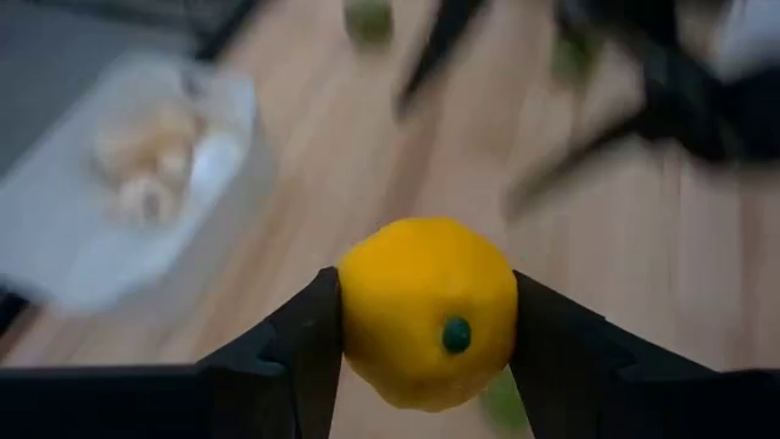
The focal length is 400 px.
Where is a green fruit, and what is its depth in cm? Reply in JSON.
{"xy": [367, 23], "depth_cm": 41.1}
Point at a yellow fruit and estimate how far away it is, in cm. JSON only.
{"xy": [429, 287], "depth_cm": 8.6}
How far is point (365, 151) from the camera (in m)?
0.37
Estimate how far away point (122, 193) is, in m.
0.32
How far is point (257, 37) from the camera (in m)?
0.47
